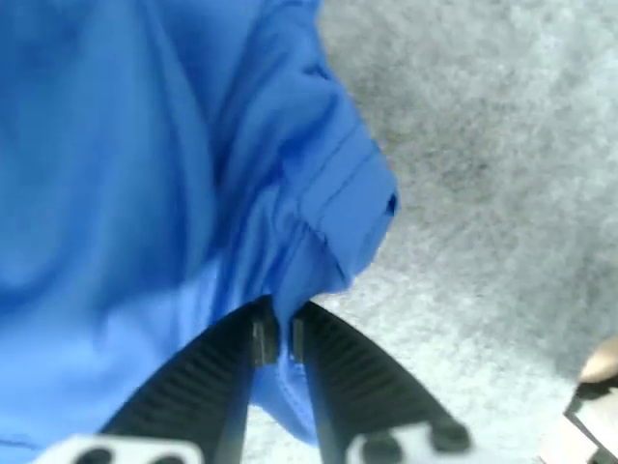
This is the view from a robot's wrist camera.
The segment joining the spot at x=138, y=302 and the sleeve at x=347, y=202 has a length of 0.069 metres.
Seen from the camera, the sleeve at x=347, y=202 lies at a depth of 0.124 metres.
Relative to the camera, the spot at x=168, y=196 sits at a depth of 0.122 metres.
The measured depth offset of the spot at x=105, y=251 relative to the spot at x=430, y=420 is 0.042 metres.
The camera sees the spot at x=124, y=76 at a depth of 0.106 metres.
